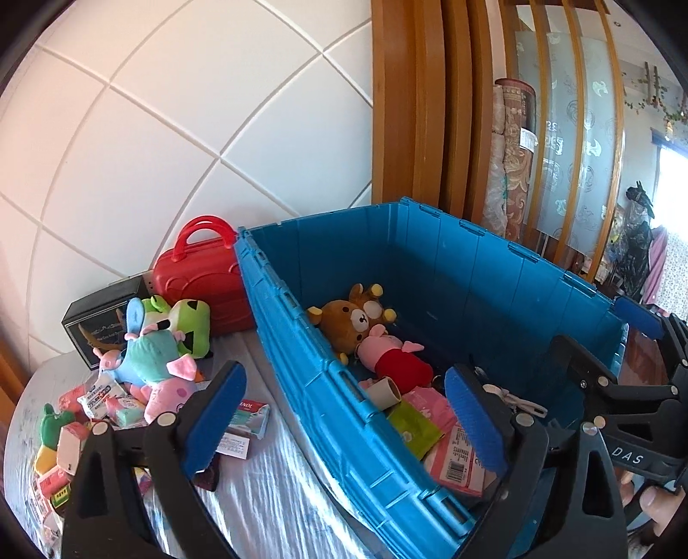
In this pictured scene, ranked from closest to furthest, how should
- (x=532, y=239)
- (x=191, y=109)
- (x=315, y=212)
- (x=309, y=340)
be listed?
(x=309, y=340), (x=191, y=109), (x=315, y=212), (x=532, y=239)

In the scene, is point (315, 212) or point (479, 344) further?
point (315, 212)

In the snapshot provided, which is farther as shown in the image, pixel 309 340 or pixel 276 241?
pixel 276 241

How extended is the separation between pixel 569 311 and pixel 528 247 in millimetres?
1076

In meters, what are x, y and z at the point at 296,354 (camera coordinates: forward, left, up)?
(0.216, 0.040, -0.053)

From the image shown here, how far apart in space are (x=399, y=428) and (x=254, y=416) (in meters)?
0.261

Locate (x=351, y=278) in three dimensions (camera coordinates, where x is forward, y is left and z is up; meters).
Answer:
(0.606, -0.018, 0.029)

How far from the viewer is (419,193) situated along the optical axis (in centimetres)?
72.4

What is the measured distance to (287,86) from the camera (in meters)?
0.519

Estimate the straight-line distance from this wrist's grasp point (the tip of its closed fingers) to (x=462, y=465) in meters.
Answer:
0.245

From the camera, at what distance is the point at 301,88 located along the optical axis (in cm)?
53.6

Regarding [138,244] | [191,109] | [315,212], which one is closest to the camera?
[191,109]

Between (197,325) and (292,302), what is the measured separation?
1.062 ft

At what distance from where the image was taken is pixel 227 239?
0.534m

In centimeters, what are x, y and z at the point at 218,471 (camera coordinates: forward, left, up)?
(33.0, 20.8, -30.0)

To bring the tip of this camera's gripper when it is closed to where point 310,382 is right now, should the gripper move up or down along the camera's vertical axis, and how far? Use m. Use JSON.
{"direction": "down", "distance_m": 0.034}

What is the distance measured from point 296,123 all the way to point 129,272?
1.982ft

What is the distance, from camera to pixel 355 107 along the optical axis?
629mm

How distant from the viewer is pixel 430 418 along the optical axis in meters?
0.292

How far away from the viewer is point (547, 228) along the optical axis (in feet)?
3.315

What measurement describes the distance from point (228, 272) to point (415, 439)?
0.474 meters

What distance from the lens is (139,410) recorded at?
1.110 feet

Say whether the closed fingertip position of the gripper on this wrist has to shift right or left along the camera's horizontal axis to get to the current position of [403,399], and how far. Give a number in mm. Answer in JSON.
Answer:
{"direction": "right", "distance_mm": 91}

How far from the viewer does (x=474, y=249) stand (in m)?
0.441

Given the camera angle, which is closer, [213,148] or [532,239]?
[213,148]

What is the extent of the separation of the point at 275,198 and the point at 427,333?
52.5cm

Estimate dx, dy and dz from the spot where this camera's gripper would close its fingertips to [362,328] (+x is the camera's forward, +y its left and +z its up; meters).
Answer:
(0.398, -0.039, -0.041)
